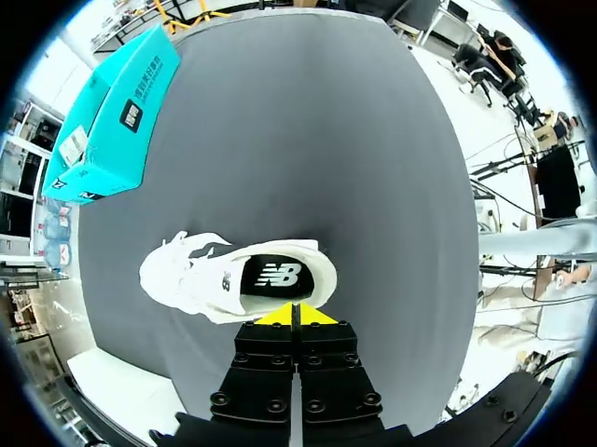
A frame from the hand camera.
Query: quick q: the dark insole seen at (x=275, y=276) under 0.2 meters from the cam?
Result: no
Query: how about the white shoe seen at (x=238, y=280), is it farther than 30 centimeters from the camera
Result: no
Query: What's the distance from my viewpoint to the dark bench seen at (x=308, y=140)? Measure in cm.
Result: about 29.9 centimeters
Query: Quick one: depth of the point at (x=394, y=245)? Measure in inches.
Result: about 11.2 inches
